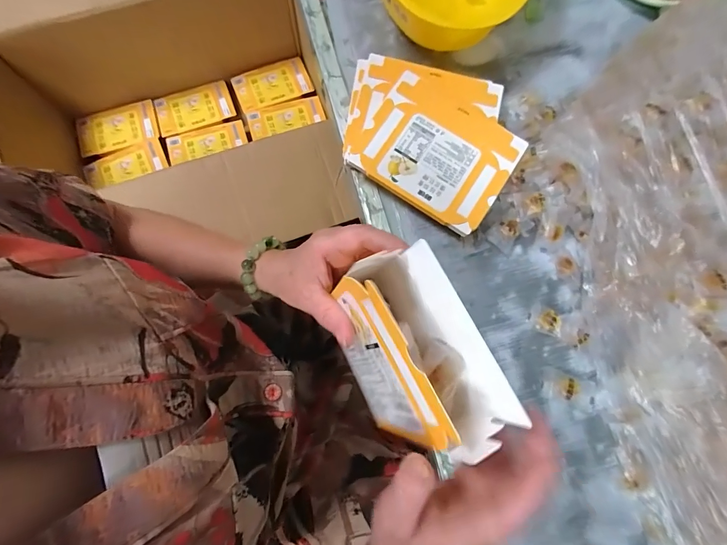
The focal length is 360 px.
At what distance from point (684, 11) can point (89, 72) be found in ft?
3.45

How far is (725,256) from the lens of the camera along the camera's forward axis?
0.34 meters

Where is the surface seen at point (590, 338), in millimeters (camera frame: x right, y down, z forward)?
(254, 74, 408)

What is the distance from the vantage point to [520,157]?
1.403ft

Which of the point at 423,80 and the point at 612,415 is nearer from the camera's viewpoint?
the point at 612,415

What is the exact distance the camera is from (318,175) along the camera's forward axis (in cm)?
61.2

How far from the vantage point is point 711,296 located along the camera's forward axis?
13.55 inches

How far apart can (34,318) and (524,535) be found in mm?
444

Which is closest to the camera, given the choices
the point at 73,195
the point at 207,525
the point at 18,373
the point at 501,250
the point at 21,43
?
the point at 18,373

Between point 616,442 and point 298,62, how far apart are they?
3.122ft

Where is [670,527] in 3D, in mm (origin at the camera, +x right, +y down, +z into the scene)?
(293, 244, 349)

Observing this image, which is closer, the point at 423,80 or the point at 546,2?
the point at 423,80

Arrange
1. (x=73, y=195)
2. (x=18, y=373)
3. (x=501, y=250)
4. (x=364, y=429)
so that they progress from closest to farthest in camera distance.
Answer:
(x=18, y=373)
(x=73, y=195)
(x=501, y=250)
(x=364, y=429)

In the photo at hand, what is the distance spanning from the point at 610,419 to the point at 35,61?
3.776 feet

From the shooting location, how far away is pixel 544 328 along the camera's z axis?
16.11 inches

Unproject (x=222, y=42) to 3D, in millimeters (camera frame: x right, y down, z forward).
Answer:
(-320, -524, 830)

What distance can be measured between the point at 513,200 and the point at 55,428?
443mm

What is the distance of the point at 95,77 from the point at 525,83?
0.90 metres

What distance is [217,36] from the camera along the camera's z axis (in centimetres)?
81.4

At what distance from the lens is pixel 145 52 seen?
32.08 inches

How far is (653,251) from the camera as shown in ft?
1.13

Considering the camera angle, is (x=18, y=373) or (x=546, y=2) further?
(x=546, y=2)

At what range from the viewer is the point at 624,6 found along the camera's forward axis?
521 mm
